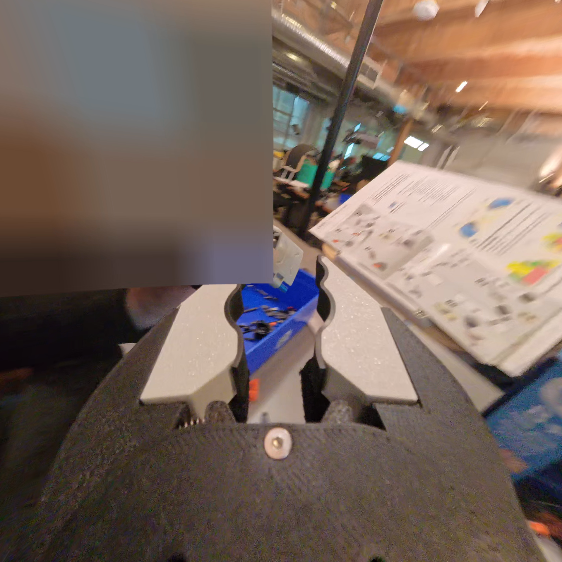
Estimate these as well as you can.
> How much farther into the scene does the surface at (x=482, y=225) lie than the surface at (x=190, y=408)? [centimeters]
about 34.1 centimeters
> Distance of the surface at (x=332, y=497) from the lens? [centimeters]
about 4.2 centimeters
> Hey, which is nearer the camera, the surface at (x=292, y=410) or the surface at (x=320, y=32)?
the surface at (x=292, y=410)
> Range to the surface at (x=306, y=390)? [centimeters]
about 38.9 centimeters
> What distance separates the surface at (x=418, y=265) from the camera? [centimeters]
about 39.8 centimeters
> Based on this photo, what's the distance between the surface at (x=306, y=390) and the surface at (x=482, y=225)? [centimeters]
about 40.9 centimeters
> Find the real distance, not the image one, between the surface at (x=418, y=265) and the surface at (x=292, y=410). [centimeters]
about 31.2 centimeters
